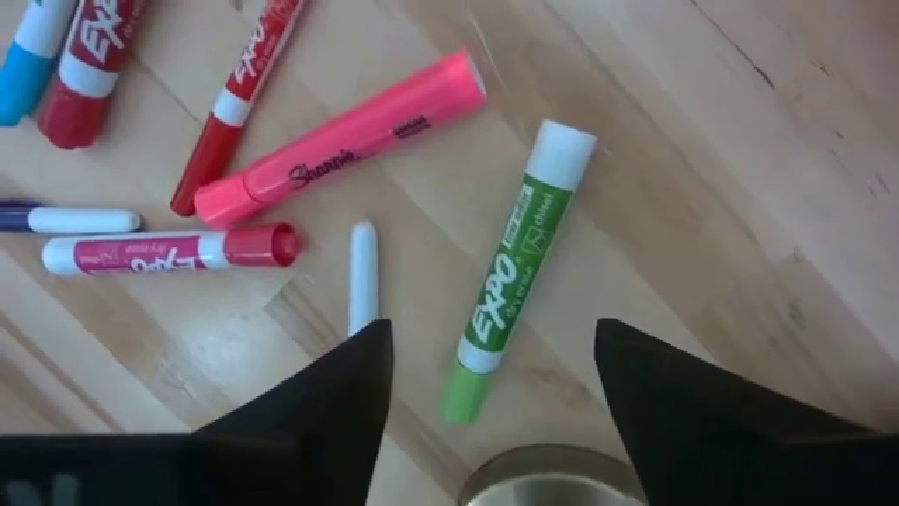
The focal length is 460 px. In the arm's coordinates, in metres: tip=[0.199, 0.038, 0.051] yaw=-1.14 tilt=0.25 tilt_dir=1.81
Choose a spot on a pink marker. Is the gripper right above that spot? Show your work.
Pink marker: pixel (441, 93)
Spot straight below the gripper: (518, 267)
Offset right in the image ≈ -0.026 m
Offset up in the image ≈ 0.055 m
Image right, in the arm's axes = (cos(yaw), sin(yaw)) = (cos(-1.14), sin(-1.14)) = (0.418, -0.909)
Image up, in the arm's axes = (-sin(yaw), cos(yaw)) = (0.909, 0.418)
Move = offset right × image right + offset up × image up = -0.026 × (0.418, -0.909) + 0.055 × (0.909, 0.418) = (0.039, 0.047) m
New position = tip + move = (0.199, 0.038) + (0.039, 0.047) = (0.238, 0.085) m
Length of the move = √(0.039² + 0.047²) = 0.061 m
Lined up (within 0.02 m)? 0.061 ≥ 0.02, so no
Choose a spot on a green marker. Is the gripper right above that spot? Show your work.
Green marker: pixel (563, 146)
Spot straight below the gripper: (518, 267)
Offset right in the image ≈ 0.013 m
Offset up in the image ≈ 0.039 m
Image right, in the arm's axes = (cos(yaw), sin(yaw)) = (cos(-1.14), sin(-1.14)) = (0.418, -0.909)
Image up, in the arm's axes = (-sin(yaw), cos(yaw)) = (0.909, 0.418)
Move = offset right × image right + offset up × image up = 0.013 × (0.418, -0.909) + 0.039 × (0.909, 0.418) = (0.041, 0.004) m
New position = tip + move = (0.199, 0.038) + (0.041, 0.004) = (0.240, 0.042) m
Length of the move = √(0.041² + 0.004²) = 0.041 m
Lined up (within 0.02 m)? 0.041 ≥ 0.02, so no
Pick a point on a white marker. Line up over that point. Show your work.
White marker: pixel (363, 241)
Spot straight below the gripper: (518, 267)
Offset right in the image ≈ -0.060 m
Offset up in the image ≈ 0.001 m
Image right, in the arm's axes = (cos(yaw), sin(yaw)) = (cos(-1.14), sin(-1.14)) = (0.418, -0.909)
Image up, in the arm's axes = (-sin(yaw), cos(yaw)) = (0.909, 0.418)
Move = offset right × image right + offset up × image up = -0.060 × (0.418, -0.909) + 0.001 × (0.909, 0.418) = (-0.024, 0.055) m
New position = tip + move = (0.199, 0.038) + (-0.024, 0.055) = (0.175, 0.093) m
Length of the move = √((-0.024)² + 0.055²) = 0.060 m
Lined up already (within 0.02 m)? 0.060 ≥ 0.02, so no
